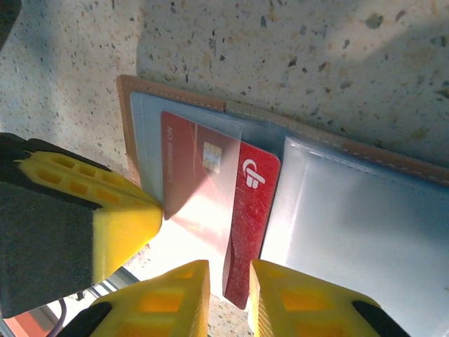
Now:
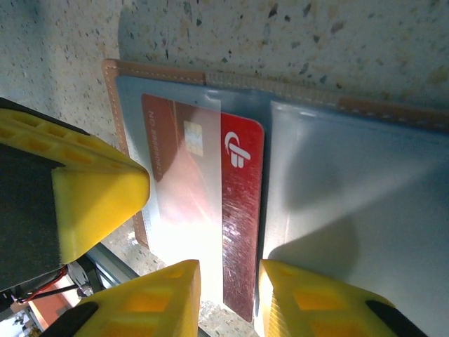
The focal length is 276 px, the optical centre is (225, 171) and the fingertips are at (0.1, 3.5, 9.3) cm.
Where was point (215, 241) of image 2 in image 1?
[221, 246]
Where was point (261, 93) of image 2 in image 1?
[276, 127]
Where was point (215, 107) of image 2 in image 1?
[235, 136]
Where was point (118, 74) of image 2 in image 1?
[135, 90]
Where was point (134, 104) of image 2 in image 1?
[151, 119]
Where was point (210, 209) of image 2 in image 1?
[219, 218]
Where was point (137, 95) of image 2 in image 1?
[156, 112]
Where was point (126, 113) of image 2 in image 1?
[140, 124]
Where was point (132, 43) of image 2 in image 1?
[150, 62]
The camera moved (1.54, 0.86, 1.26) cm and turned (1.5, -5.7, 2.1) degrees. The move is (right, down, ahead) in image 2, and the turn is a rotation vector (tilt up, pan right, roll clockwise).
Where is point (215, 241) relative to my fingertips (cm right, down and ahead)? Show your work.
In image 1: (221, 246)
Lens distortion: small
Without the rotation = (221, 246) rotated by (-1.5, 5.7, -2.1) degrees = (252, 254)
Parallax in x = 252 − 215 = 37 px
Pixels from centre = 252 − 225 = 27 px
Depth = (focal length × move right − pixels from centre × move ahead) ÷ parallax = (276 × 1.54 − 27 × 1.26) ÷ 37 = (425.04 − 34.02) ÷ 37 = 391.02 ÷ 37 = 10.6 cm
Right of the camera = (x − centre x) × depth ÷ focal length = (215 − 225) × 10.6 ÷ 276 = -0.4 cm
Down from the camera = (y − centre y) × depth ÷ focal length = (241 − 171) × 10.6 ÷ 276 = 2.7 cm
From the fingertips = (right, down, depth) − fingertips = (-0.4, 2.7, 10.6) − (0.1, 3.5, 9.3) = (-0.5, -0.8, 1.3) cm
Would the fingertips close on that exact spot? maybe
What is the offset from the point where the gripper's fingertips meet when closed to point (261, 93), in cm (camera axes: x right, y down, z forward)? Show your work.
In image 1: (276, 127)
Lens distortion: small
Without the rotation = (276, 127) rotated by (-1.5, 5.7, -2.1) degrees = (303, 131)
Parallax in x = 303 − 261 = 42 px
Pixels from centre = 303 − 225 = 78 px
Depth = (focal length × move right − pixels from centre × move ahead) ÷ parallax = (276 × 1.54 − 78 × 1.26) ÷ 42 = (425.04 − 98.28) ÷ 42 = 326.76 ÷ 42 = 7.8 cm
Right of the camera = (x − centre x) × depth ÷ focal length = (261 − 225) × 7.8 ÷ 276 = 1.0 cm
Down from the camera = (y − centre y) × depth ÷ focal length = (93 − 171) × 7.8 ÷ 276 = -2.2 cm
From the fingertips = (right, down, depth) − fingertips = (1.0, -2.2, 7.8) − (0.1, 3.5, 9.3) = (0.9, -5.7, -1.5) cm
Would the fingertips close on that exact spot? no
